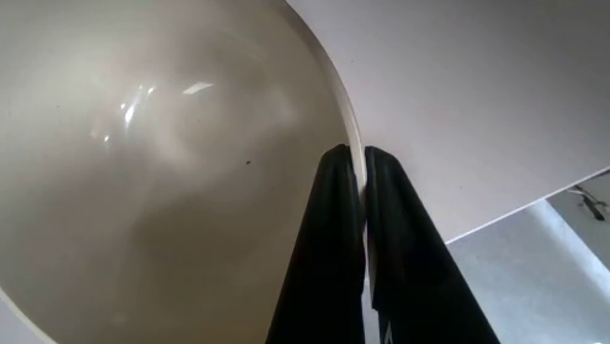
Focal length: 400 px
Question: Compute the depth of the surface at (x=187, y=146) in camera coordinates. I need it in centimetres.
Answer: 17.5 centimeters

Question: Give me the depth of the surface at (x=587, y=278). I need it in centimetres.
Answer: 51.3 centimeters

Question: For the log: distance between the surface at (x=450, y=22) and the surface at (x=587, y=278), in centimetres?
Answer: 50.1 centimeters

Question: From the camera's point of view, is the surface at (x=73, y=339) or the surface at (x=447, y=163) farther away?
Answer: The surface at (x=447, y=163)

Question: depth of the surface at (x=450, y=22)
I need it in centimetres.
Answer: 18.0 centimeters

Question: How far does the surface at (x=106, y=69) lie from the point of view of this shot, in centimetres?
Answer: 15.9 centimeters

